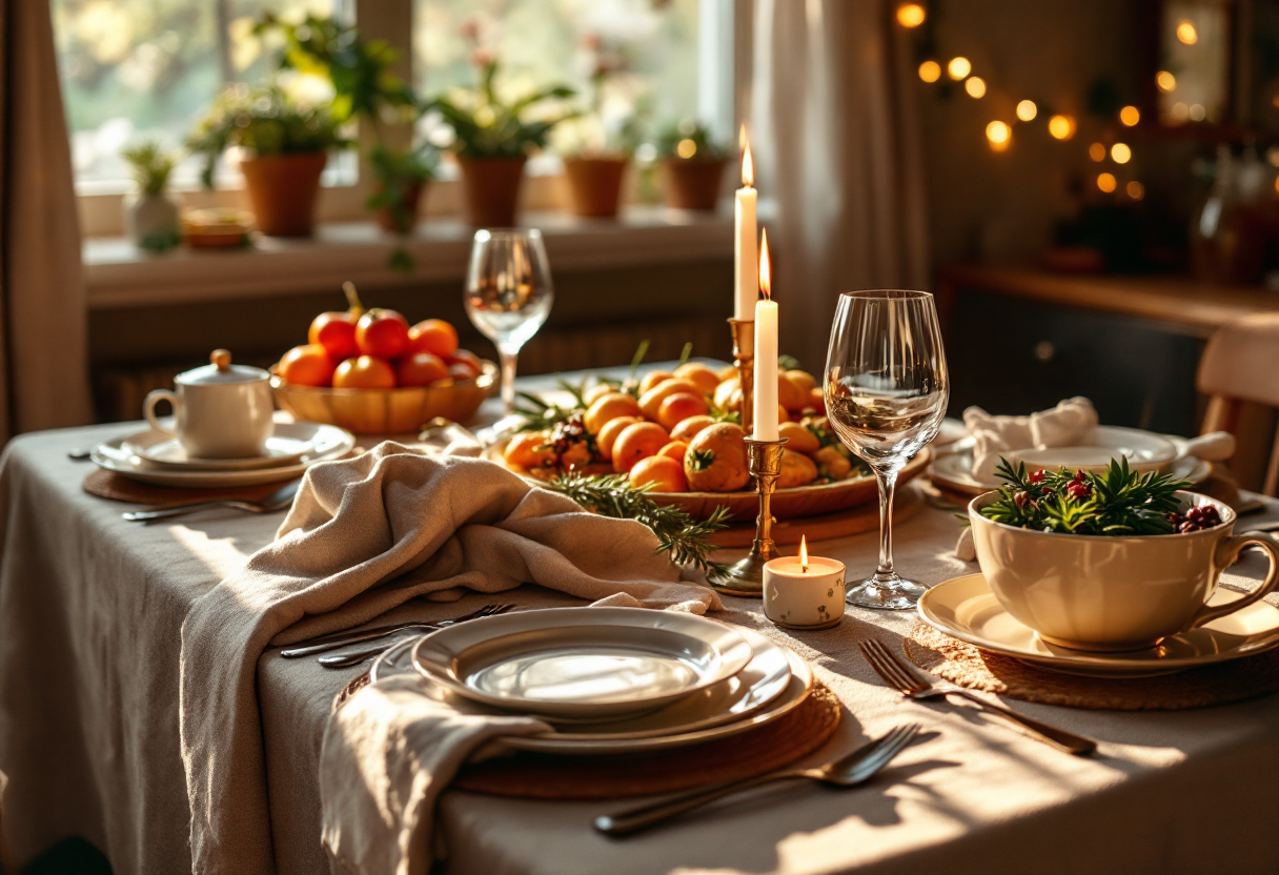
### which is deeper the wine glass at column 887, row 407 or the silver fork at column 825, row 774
wine glass

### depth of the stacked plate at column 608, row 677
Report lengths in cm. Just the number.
125

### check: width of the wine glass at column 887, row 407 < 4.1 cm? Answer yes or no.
No

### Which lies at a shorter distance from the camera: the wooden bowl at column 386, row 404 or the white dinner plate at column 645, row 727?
white dinner plate

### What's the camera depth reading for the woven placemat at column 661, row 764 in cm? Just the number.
117

